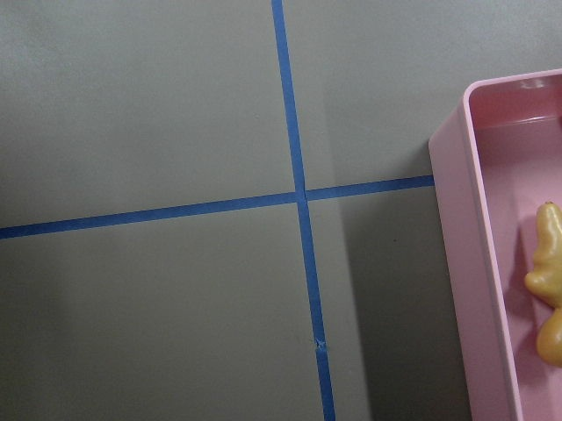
How much farther away does pixel (x=3, y=31) sit than the ginger at pixel (x=549, y=281)?
Answer:
Roughly 58 mm.
Between pixel (x=196, y=342) and the ginger at pixel (x=549, y=281), what's the distance?
Answer:
Approximately 310 mm.
Distance of pixel (x=285, y=288) from the lens?
Answer:
About 373 mm.
Depth to pixel (x=329, y=403), please.
Answer:
Looks like 364 mm.
How far away from the viewer does pixel (x=36, y=298) sit?
Answer:
379 mm.
Tell me the distance between pixel (x=36, y=298) and pixel (x=327, y=303).
Answer:
Straight line: 270 mm.
Can you tell if pixel (x=196, y=342) is more than 170 mm away from the camera? True or false?
Answer:
True
